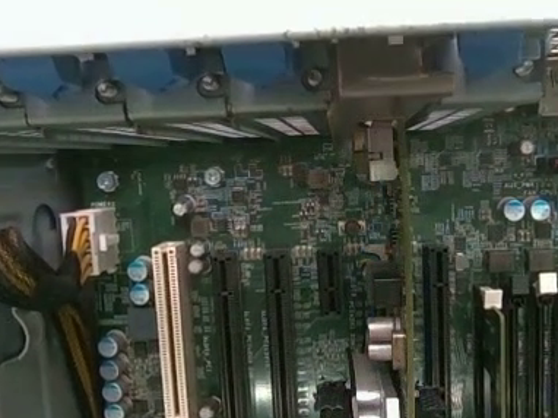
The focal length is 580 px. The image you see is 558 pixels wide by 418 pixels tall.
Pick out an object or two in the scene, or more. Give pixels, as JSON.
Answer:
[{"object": "gpu", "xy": [381, 304]}]

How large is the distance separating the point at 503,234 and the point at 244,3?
0.173 meters

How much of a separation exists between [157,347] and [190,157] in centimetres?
7.7

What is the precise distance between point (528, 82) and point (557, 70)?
0.325 feet

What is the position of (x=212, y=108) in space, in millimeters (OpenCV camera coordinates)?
(-13, -20, 116)

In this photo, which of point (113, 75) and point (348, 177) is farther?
point (348, 177)

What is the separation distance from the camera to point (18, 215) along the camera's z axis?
20.3cm

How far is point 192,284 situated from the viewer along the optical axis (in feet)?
0.755

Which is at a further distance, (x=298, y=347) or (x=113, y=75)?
(x=298, y=347)

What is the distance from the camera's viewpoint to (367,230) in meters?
0.222

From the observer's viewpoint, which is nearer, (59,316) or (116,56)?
(116,56)

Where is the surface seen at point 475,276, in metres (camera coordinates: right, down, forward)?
(0.077, 0.027, 0.217)

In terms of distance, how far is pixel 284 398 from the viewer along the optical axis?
0.229m

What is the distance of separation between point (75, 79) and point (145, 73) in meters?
0.016

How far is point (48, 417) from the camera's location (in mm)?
214

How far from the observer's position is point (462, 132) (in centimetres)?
21.5

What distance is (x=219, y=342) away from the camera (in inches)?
8.99

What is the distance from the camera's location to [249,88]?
0.375 ft
